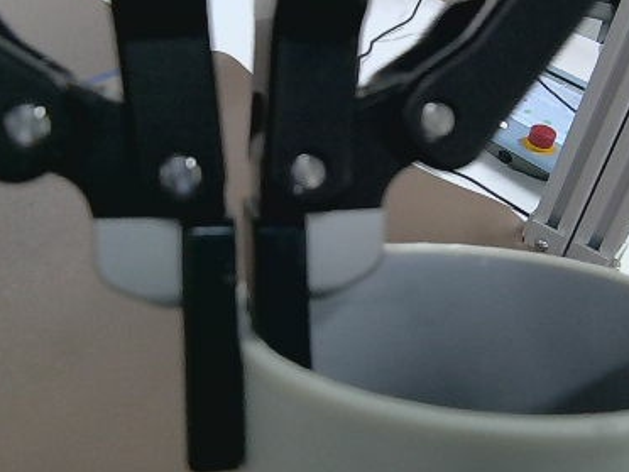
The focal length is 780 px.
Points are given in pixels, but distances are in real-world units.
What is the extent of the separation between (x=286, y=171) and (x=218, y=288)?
21 millimetres

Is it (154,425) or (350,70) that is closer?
(350,70)

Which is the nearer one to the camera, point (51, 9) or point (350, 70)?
point (350, 70)

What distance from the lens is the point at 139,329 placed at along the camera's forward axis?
17.86 inches

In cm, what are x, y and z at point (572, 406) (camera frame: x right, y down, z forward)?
(5.6, 3.7, 16.8)

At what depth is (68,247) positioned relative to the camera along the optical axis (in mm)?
499

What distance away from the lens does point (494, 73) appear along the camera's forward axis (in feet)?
0.376

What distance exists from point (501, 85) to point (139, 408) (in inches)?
13.26

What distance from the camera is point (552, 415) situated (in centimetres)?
17.1

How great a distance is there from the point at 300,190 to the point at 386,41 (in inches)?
38.63

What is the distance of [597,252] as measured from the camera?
0.532 m

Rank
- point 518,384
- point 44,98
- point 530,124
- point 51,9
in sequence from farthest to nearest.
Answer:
point 530,124 > point 51,9 > point 518,384 > point 44,98

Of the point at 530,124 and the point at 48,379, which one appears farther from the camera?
the point at 530,124

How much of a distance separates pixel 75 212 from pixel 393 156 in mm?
439

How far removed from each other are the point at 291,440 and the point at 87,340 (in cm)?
34.7

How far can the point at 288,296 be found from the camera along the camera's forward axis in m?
0.125

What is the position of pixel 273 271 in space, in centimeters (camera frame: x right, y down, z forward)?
(-0.6, 0.6, 12.3)

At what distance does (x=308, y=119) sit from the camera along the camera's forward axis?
4.57 inches

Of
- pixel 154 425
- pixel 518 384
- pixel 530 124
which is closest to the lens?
pixel 518 384

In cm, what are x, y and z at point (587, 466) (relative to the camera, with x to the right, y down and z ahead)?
(3.7, 3.1, 10.4)

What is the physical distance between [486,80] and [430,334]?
0.076m

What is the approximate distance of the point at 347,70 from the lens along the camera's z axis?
115mm

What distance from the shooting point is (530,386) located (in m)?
0.173
